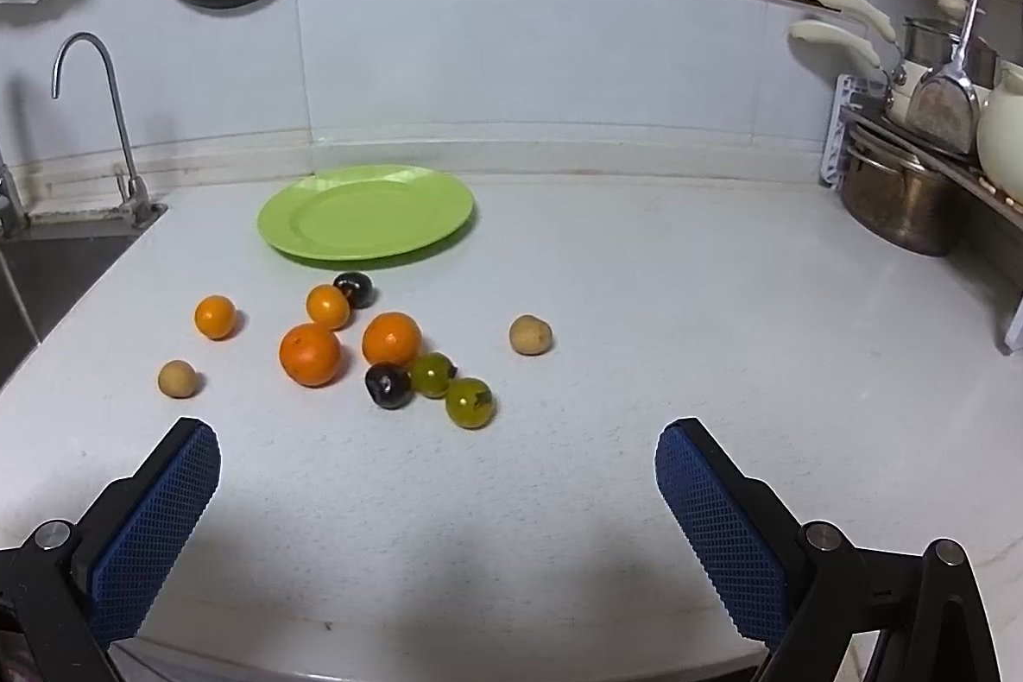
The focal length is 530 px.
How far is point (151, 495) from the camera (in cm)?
7.7
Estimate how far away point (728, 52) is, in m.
0.564
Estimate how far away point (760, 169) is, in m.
0.623
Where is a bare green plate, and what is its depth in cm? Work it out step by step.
Pixel: (366, 214)
Edges: (255, 222), (476, 210)
Size in pixels = sqrt((476 - 255)**2 + (222 - 210)**2) = 221 px
Actual size ~ 22.2 cm
Depth = focal length * actual size / size in pixels = 530 * 22.2 / 221 = 53.2 cm
